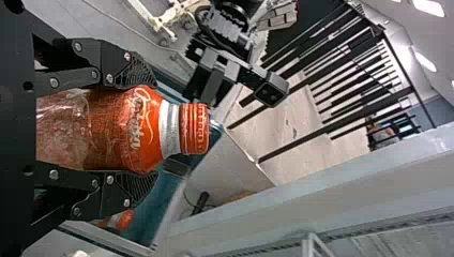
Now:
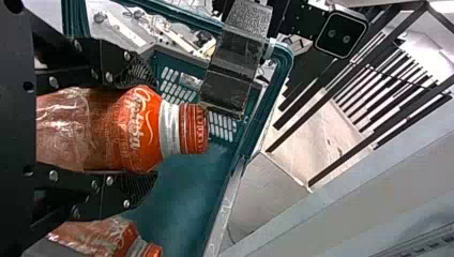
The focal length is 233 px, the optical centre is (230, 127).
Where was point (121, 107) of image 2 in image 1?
moved
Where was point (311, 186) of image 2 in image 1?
[260, 163]
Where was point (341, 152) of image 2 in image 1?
[295, 132]
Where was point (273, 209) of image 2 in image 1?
[225, 176]
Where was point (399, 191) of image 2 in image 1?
[284, 215]
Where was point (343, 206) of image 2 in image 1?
[251, 216]
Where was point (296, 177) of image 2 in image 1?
[248, 153]
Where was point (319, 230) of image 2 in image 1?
[236, 226]
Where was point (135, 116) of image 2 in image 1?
moved
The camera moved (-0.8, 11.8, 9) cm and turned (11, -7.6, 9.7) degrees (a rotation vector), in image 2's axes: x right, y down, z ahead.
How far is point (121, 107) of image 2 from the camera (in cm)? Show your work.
Match in image 1: it moved, so can't triangulate
Depth by eye ≈ 13.2 cm
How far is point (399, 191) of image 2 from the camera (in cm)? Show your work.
Match in image 1: (284, 215)
Lens distortion: small
Without the rotation = (284, 215) rotated by (-11, 7.6, -9.7) degrees = (346, 261)
Disparity in y = 261 - 191 = 70 px
Pixels from centre = 261 - 127 = 134 px
Depth = (focal length * move down - pixels from centre * move ahead) / disparity = (233 * 11.8 - 134 * 9) / 70 = (2749.4 - 1206) / 70 = 1543.4 / 70 = 22.0 cm
